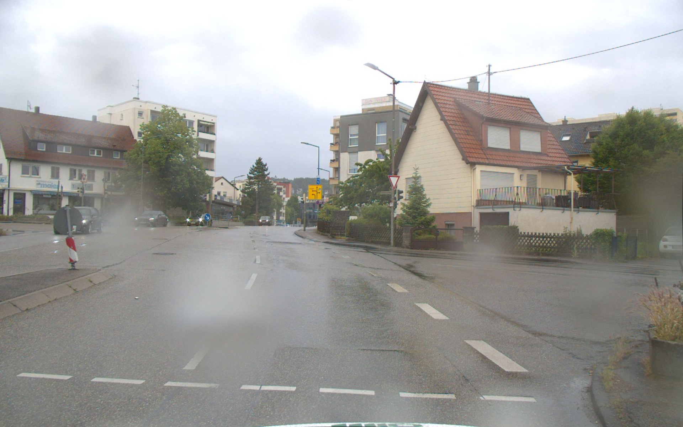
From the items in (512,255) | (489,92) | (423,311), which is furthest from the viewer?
(489,92)

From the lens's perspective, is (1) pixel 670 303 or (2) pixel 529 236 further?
(2) pixel 529 236

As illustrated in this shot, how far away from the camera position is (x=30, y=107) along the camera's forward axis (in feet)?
238

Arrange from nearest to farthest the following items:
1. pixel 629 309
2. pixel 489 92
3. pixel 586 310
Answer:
pixel 629 309
pixel 586 310
pixel 489 92

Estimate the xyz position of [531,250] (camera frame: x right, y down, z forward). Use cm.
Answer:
(799, 167, 2492)

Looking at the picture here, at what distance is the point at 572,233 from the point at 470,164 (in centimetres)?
617

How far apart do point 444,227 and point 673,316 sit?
22133 millimetres

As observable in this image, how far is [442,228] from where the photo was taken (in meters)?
32.9

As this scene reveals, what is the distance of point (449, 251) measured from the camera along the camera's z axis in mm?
25944

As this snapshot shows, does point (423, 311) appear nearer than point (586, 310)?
Yes

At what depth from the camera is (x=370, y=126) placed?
61550 millimetres

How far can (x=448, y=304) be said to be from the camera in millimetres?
10285

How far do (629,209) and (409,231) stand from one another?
22534 mm

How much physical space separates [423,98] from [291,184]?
28093mm

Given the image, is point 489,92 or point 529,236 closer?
point 529,236

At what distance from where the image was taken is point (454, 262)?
20.0 meters

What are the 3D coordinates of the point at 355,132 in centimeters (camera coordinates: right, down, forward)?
(97, -810, 6273)

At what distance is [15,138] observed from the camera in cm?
6843

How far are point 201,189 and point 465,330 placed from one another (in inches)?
2666

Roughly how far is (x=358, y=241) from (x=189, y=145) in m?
47.3

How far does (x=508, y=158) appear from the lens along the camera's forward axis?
3218 cm

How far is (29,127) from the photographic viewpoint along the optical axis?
233 ft

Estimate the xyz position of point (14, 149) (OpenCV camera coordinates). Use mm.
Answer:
(-38812, -6743, 67040)
